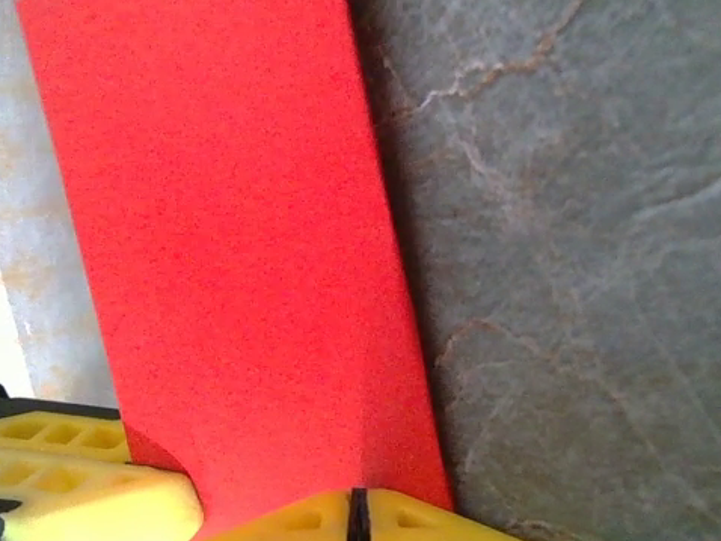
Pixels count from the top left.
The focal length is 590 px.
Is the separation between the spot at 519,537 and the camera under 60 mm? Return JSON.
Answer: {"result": false}
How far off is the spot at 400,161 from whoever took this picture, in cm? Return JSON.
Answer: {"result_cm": 8}
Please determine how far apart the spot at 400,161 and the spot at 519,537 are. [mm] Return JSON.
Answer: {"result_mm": 50}
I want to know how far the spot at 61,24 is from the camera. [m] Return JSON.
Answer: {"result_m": 0.13}
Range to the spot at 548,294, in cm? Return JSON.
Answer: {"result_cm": 6}
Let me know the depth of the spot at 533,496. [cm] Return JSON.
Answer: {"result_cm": 7}
